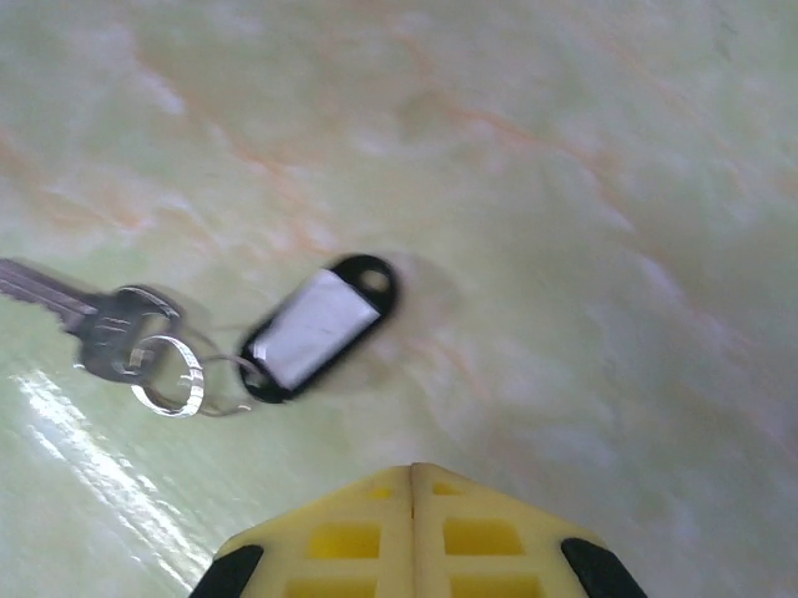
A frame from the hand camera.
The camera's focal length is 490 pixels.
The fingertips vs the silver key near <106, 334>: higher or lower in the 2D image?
lower
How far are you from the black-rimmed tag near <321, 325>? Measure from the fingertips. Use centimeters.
5.4 centimetres
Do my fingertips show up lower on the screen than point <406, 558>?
no
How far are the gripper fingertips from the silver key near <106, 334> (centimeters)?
9.0 centimetres
